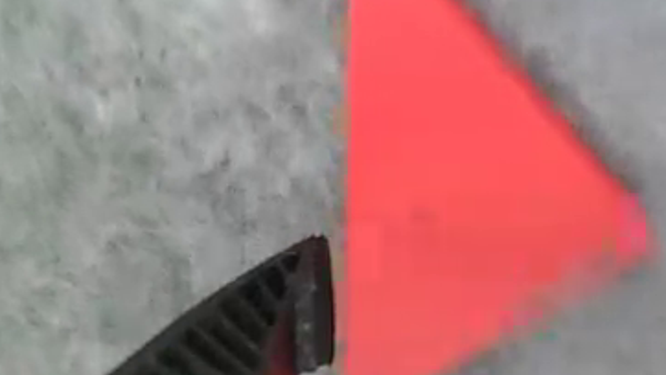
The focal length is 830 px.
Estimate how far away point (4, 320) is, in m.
0.167
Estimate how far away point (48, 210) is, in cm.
15.4
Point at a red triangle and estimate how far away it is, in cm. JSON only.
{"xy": [484, 221], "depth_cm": 14.0}
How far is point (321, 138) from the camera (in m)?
0.141
